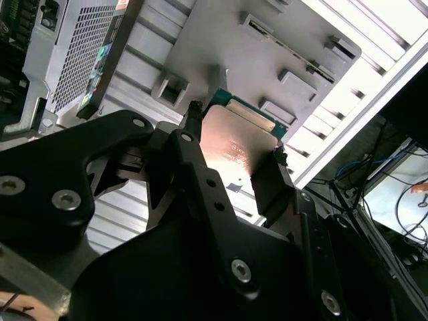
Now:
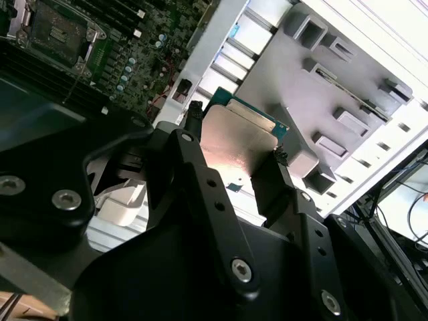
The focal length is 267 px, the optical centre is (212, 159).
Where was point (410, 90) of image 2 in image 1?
[358, 48]
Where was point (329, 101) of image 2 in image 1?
[272, 62]
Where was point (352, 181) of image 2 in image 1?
[308, 155]
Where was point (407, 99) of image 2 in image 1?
[353, 56]
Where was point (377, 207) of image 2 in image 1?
[362, 199]
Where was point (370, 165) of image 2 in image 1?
[325, 136]
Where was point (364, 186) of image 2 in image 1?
[321, 161]
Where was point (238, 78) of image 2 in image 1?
[171, 36]
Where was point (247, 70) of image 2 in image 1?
[180, 27]
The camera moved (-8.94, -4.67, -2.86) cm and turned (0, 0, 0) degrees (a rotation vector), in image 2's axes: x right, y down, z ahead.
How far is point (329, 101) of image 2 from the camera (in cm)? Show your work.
Match in image 1: (272, 62)
Lens distortion: small
Corrected for the turn = (272, 62) rotated by (0, 0, 0) degrees = (272, 62)
Shift in x = 272 - 329 = -57 px
Pixels from centre = 272 - 212 = 60 px
Depth = (focal length * move right - pixels from centre * move ahead) / shift = (267 * (-8.94) - 60 * (-2.86)) / (-57) = (-2386.98 - (-171.6)) / (-57) = -2215.38 / (-57) = 38.9 cm
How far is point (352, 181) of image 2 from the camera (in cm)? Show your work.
Match in image 1: (308, 155)
Lens distortion: small
Corrected for the turn = (308, 155) rotated by (0, 0, 0) degrees = (308, 155)
Shift in x = 308 - 352 = -44 px
Pixels from centre = 308 - 212 = 96 px
Depth = (focal length * move right - pixels from centre * move ahead) / shift = (267 * (-8.94) - 96 * (-2.86)) / (-44) = (-2386.98 - (-274.56)) / (-44) = -2112.42 / (-44) = 48.0 cm
